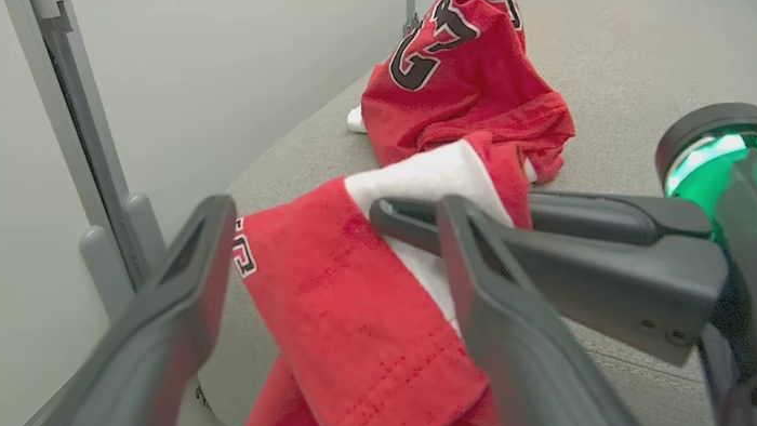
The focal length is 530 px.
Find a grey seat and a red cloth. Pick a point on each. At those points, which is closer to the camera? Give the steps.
Grey seat: pixel (649, 52), depth ≈ 64.8 cm
Red cloth: pixel (456, 84), depth ≈ 42.7 cm
Comparison: 42.7 < 64.8
Answer: red cloth
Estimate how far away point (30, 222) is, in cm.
57.5
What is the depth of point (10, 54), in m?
0.53
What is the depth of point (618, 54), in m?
0.65
